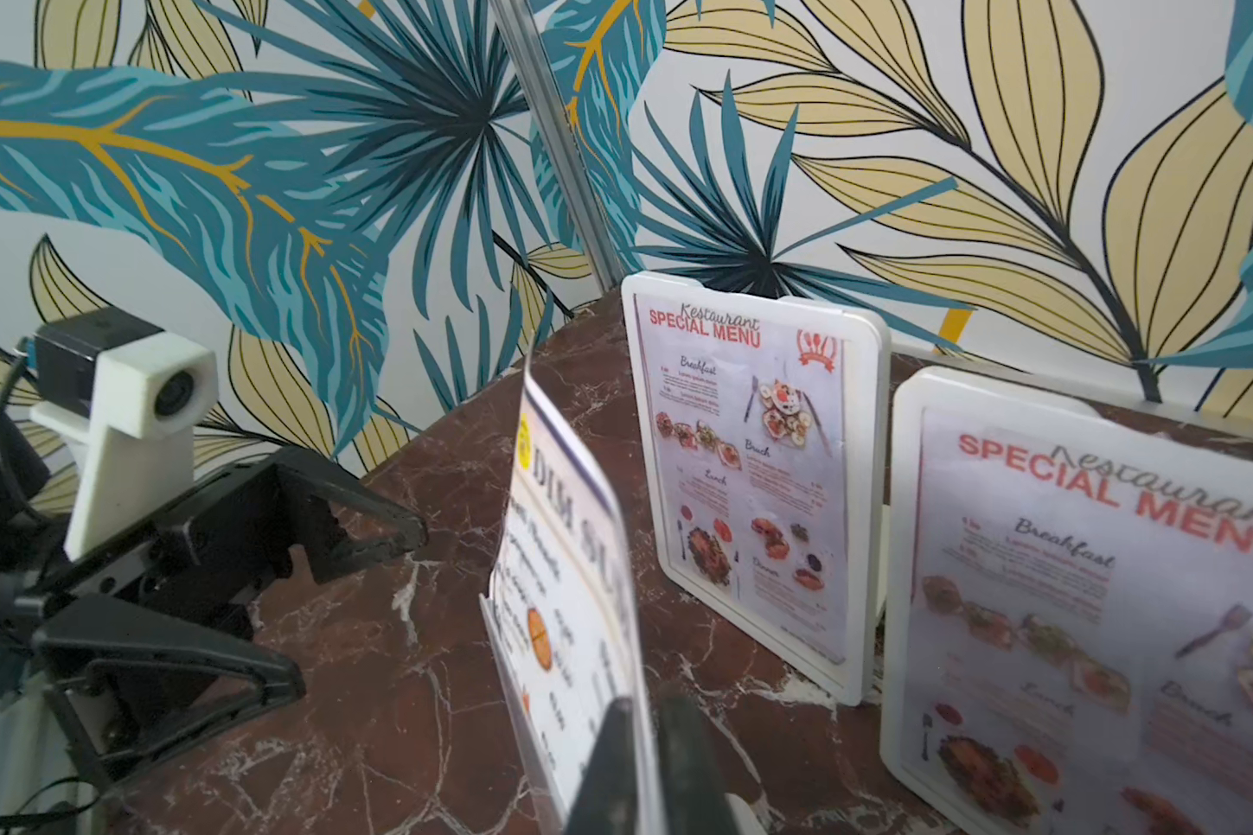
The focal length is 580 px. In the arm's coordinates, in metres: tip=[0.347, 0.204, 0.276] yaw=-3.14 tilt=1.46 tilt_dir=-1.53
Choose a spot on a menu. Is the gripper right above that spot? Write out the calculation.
Menu: at (1187, 685)
Spot straight below the gripper: (649, 723)
Gap right in the image ≈ 0.138 m
Gap up in the image ≈ 0.053 m
Image right, in the arm's axes = (cos(yaw), sin(yaw)) = (cos(-3.14), sin(-3.14)) = (-1.000, -0.002)
Image up, in the arm's axes = (-sin(yaw), cos(yaw)) = (0.002, -1.000)
Move = gap right × image right + gap up × image up = 0.138 × (-1.000, -0.002) + 0.053 × (0.002, -1.000) = (-0.138, -0.053) m
Goal = tip + move = (0.347, 0.204) + (-0.138, -0.053) = (0.209, 0.151) m
Distance to move = √((-0.138)² + (-0.053)²) = 0.148 m
Lined up (within 0.02 m)? 0.148 ≥ 0.02, so no
